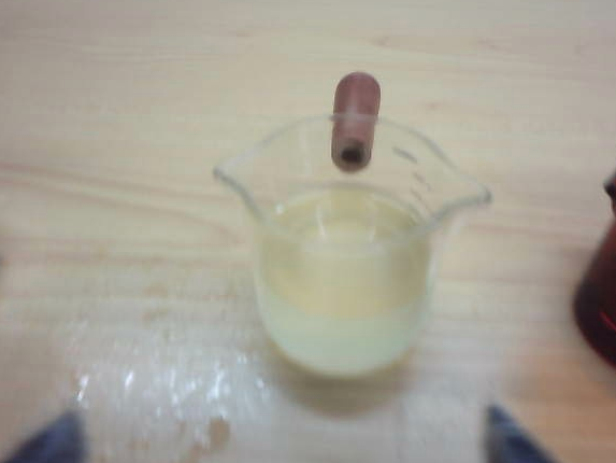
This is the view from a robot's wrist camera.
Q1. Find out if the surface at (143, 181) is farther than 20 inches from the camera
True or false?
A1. false

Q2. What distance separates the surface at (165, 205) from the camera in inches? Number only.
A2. 8.4

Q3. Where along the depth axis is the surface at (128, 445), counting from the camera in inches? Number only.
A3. 5.5

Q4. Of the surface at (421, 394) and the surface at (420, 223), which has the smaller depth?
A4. surface at (421, 394)

